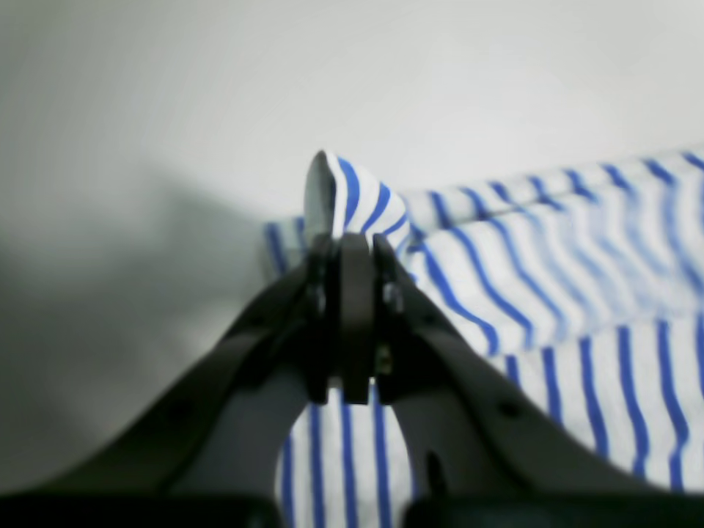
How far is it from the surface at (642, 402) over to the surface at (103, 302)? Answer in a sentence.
In the real scene, the surface at (642, 402) and the surface at (103, 302) are separated by 29.4 cm, point to point.

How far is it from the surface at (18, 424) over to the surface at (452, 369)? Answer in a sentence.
In the real scene, the surface at (18, 424) and the surface at (452, 369) are separated by 28.4 cm, point to point.

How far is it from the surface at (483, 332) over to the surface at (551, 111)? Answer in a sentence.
In the real scene, the surface at (483, 332) and the surface at (551, 111) are separated by 11.8 cm, point to point.

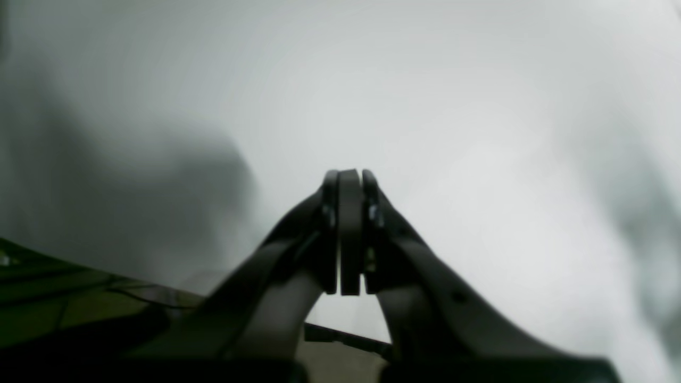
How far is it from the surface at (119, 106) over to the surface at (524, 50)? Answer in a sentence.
In the real scene, the surface at (119, 106) and the surface at (524, 50) are separated by 29.9 cm, point to point.

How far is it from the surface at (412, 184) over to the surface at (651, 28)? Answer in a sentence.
In the real scene, the surface at (412, 184) and the surface at (651, 28) are separated by 17.0 cm, point to point.

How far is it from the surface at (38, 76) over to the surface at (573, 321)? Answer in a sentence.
In the real scene, the surface at (38, 76) and the surface at (573, 321) are separated by 44.6 cm, point to point.

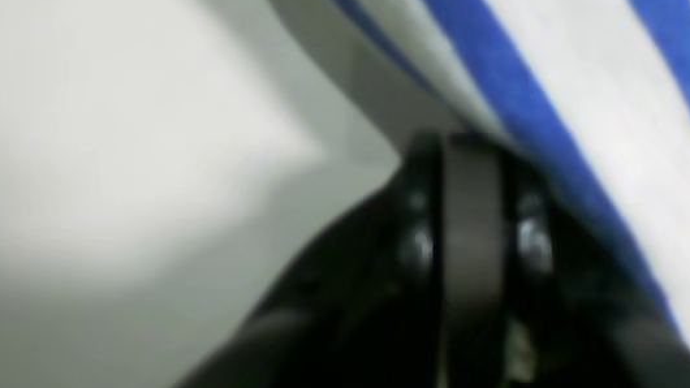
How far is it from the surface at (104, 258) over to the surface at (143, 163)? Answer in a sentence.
In the real scene, the surface at (104, 258) and the surface at (143, 163) are separated by 1.7 cm, point to point.

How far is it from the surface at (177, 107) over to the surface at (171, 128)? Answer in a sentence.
In the real scene, the surface at (177, 107) and the surface at (171, 128) are separated by 0.4 cm, point to point.

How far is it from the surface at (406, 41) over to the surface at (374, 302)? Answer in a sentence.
In the real scene, the surface at (406, 41) and the surface at (374, 302) are separated by 4.3 cm, point to point.

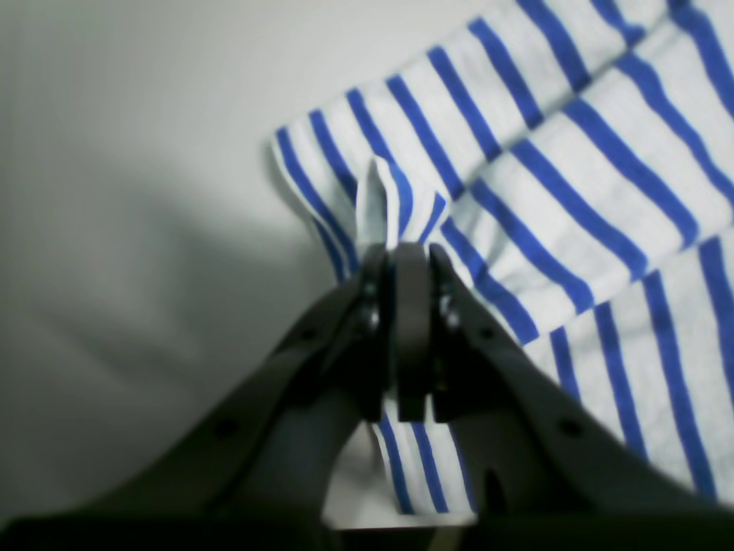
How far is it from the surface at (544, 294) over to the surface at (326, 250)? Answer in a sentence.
In the real scene, the surface at (544, 294) and the surface at (326, 250) are separated by 10.0 cm, point to point.

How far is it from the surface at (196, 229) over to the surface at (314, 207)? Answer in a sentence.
In the real scene, the surface at (196, 229) and the surface at (314, 207) are separated by 8.5 cm, point to point.

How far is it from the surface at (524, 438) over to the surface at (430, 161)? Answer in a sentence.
In the real scene, the surface at (524, 438) and the surface at (430, 161) are separated by 13.6 cm, point to point.

